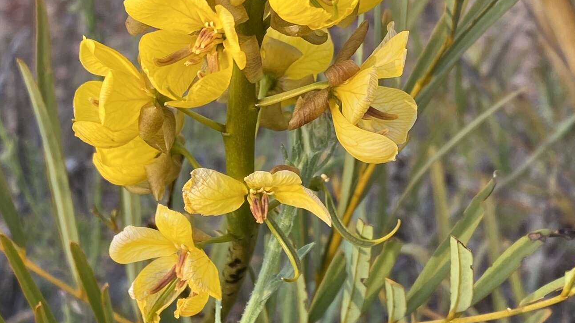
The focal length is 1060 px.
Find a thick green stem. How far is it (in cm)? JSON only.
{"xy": [238, 170], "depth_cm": 18.9}
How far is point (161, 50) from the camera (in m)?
0.182
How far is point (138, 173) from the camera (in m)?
0.195
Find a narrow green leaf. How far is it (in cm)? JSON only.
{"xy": [52, 167], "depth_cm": 22.4}
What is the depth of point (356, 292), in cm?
20.5
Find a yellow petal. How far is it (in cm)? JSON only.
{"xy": [169, 3], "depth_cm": 17.8}
